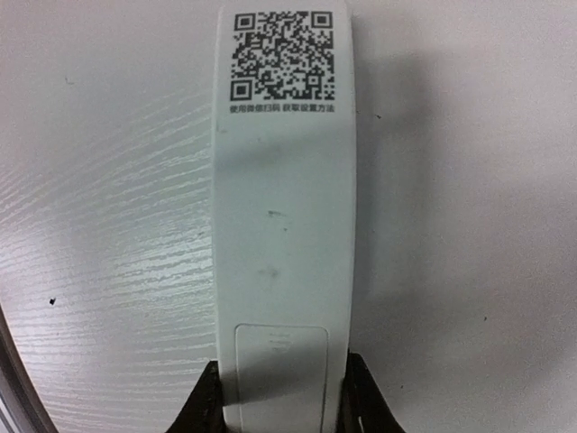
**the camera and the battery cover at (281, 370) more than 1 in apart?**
yep

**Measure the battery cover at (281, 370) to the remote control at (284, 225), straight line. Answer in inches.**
1.5

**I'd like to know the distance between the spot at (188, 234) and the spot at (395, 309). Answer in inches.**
2.8

